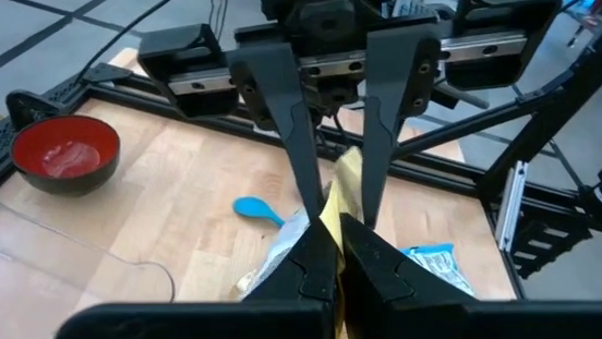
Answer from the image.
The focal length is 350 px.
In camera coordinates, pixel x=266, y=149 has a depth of 23.8 inches.
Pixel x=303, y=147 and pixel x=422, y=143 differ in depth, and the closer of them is pixel x=303, y=147.
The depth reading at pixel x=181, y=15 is 103.5 inches.
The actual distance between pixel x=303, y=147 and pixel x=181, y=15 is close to 113.6 inches.
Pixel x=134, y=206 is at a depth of 18.2 inches.
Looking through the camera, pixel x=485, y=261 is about 22.0 inches away.
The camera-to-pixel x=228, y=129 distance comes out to 23.8 inches.
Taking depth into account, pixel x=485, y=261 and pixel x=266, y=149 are 15.6 inches apart.
